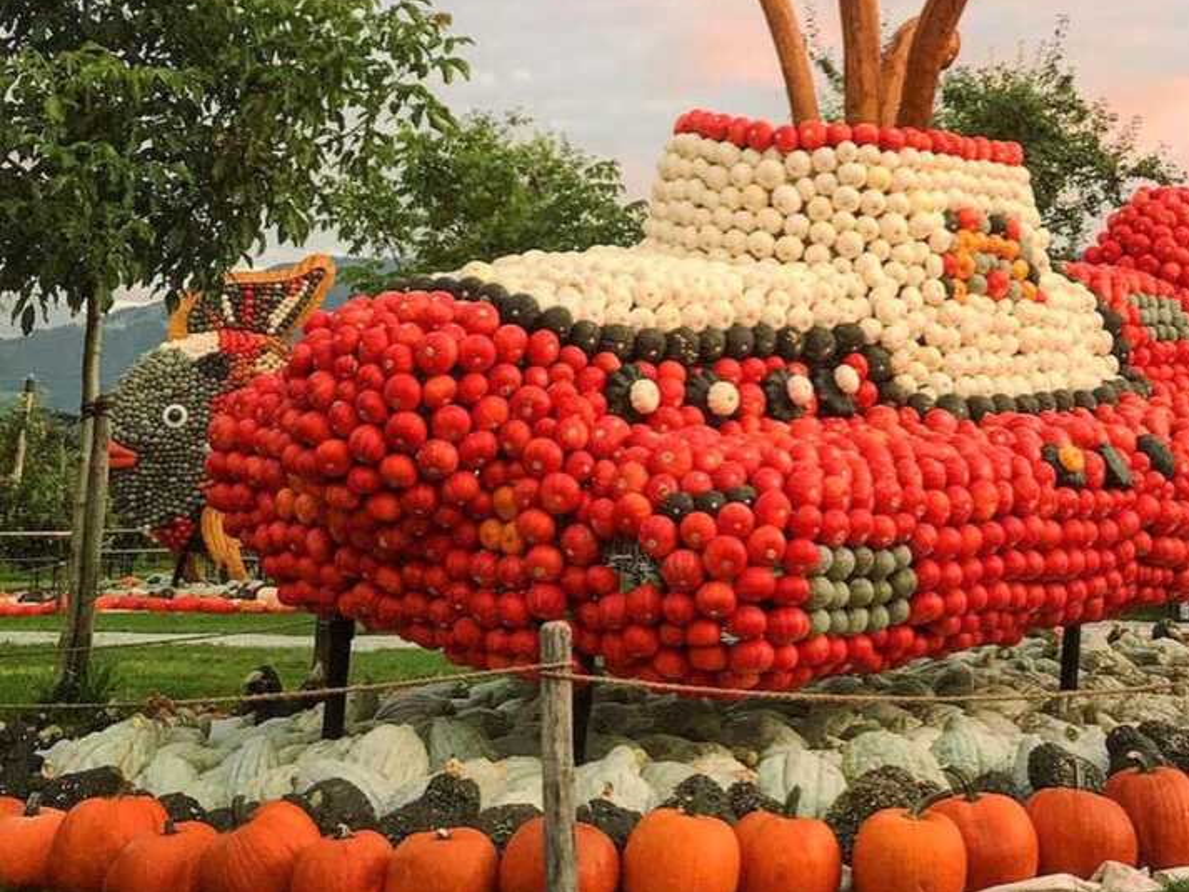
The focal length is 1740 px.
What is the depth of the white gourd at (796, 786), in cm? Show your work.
Opposite edges: (758, 781), (847, 782)
Physical size ≈ 33.1 cm
Size in the image = √((847 − 758)² + (782 − 781)²) = 89 px
Distance = focal length × physical size ÷ size in the image = 1740 × 33.1 ÷ 89 = 647.1 cm
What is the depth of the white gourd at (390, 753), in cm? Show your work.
Opposite edges: (353, 757), (428, 757)
Physical size ≈ 28.3 cm
Size in the image = 428 − 353 = 75 px
Distance = focal length × physical size ÷ size in the image = 1740 × 28.3 ÷ 75 = 656.6 cm
